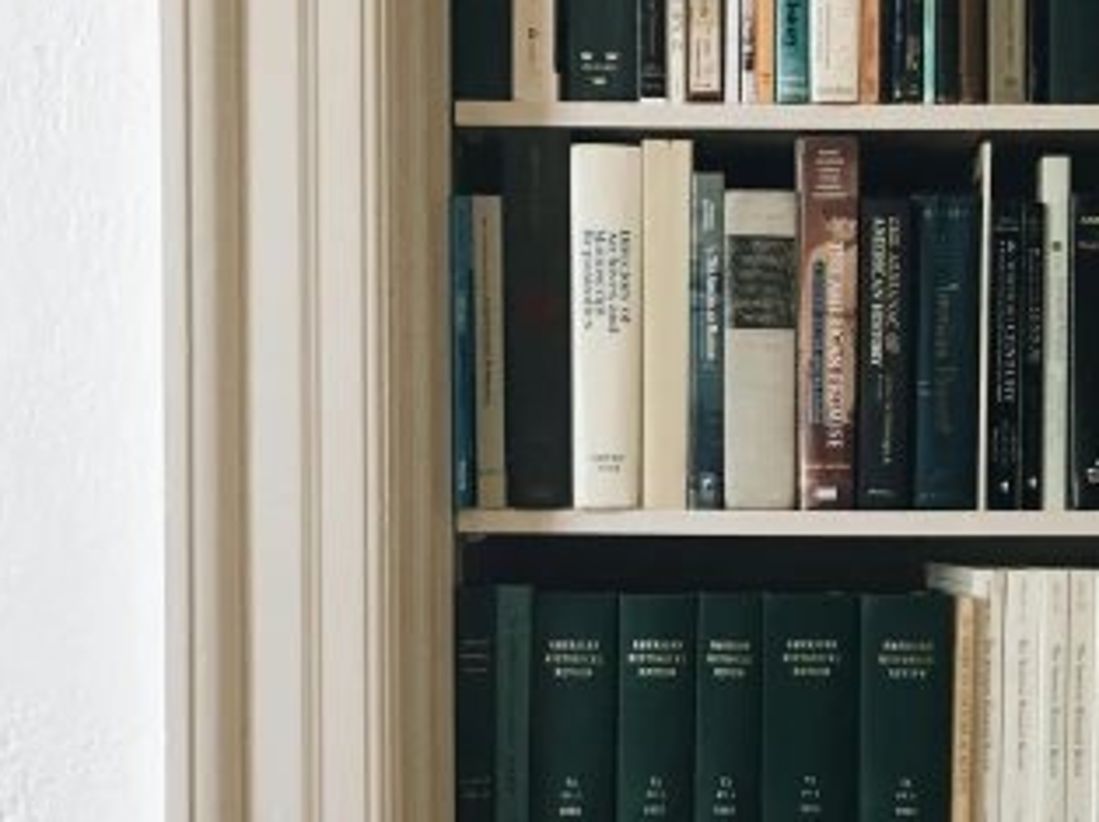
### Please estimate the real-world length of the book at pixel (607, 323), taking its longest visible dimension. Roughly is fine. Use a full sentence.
The real-world length of the book at pixel (607, 323) comes to approximately 27 centimeters.

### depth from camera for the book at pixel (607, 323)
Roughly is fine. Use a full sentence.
The camera is separated from the book at pixel (607, 323) by 165 centimeters.

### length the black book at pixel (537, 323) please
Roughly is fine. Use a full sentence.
Lengthwise, the black book at pixel (537, 323) comes in at around 28 centimeters.

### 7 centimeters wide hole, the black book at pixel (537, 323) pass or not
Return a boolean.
True

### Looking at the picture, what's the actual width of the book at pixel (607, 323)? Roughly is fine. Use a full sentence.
The book at pixel (607, 323) has a width of 5 centimeters.

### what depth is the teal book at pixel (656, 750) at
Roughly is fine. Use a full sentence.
From where the picture was taken, the teal book at pixel (656, 750) is about 166 centimeters away.

